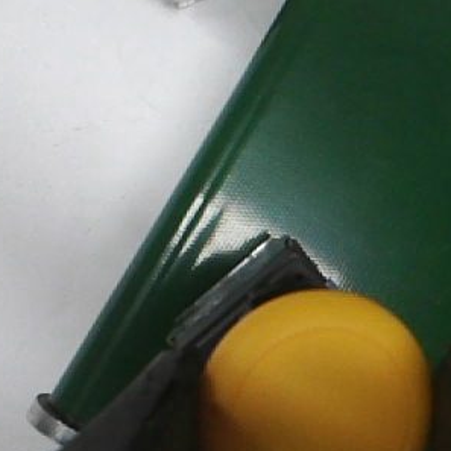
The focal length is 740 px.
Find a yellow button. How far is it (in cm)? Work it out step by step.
Location: (316, 383)
Edges: (201, 411), (428, 411)
Span in the image = 428 − 201 = 227 px
True span ≈ 3.8 cm
Distance from the camera = focal length × true span ÷ span in the image = 740 × 3.8 ÷ 227 = 12.4 cm
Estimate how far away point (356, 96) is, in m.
0.197
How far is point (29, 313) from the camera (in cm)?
24.4
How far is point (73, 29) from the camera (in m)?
0.247
